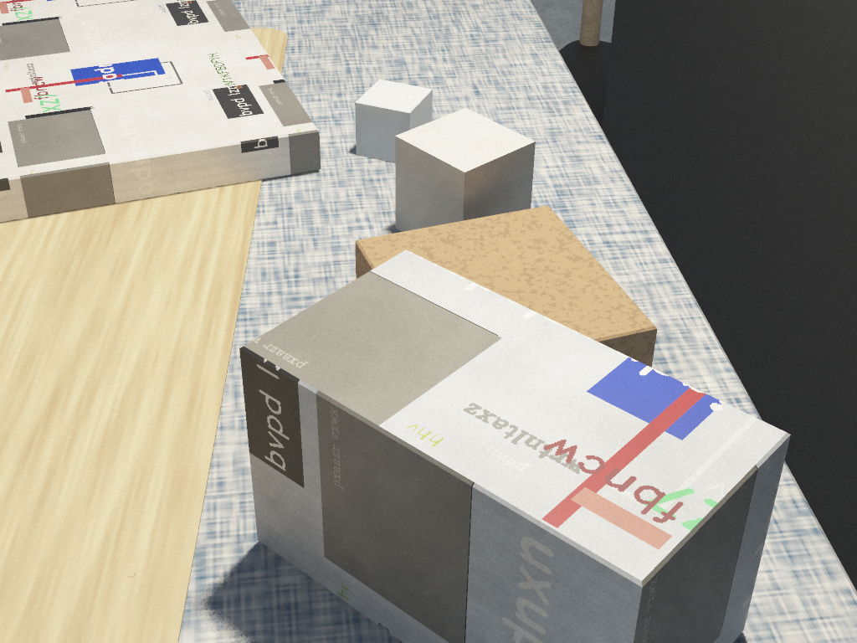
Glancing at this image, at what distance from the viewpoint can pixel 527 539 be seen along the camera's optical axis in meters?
0.284

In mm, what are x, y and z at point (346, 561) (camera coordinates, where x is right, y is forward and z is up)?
(-23, 344, -67)

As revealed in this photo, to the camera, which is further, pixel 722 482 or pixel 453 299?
pixel 453 299

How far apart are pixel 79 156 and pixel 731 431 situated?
1.085ft

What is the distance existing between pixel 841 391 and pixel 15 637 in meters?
0.492

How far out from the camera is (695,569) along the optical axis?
11.38 inches

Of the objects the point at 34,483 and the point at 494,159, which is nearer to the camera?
the point at 34,483

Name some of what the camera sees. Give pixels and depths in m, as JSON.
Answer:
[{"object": "block", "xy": [460, 171], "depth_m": 0.476}]

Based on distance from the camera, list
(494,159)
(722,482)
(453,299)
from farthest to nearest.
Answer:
(494,159), (453,299), (722,482)

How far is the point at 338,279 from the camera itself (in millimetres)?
492

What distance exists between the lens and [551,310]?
1.399ft

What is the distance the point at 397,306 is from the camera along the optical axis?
0.347 m

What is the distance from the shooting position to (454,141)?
1.627 feet

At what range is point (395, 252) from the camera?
45.6 centimetres

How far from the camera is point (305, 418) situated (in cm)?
32.5

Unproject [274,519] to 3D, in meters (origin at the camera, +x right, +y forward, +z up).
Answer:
(-0.045, 0.361, -0.058)

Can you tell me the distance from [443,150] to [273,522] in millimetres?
187

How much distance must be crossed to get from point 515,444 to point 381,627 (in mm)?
81
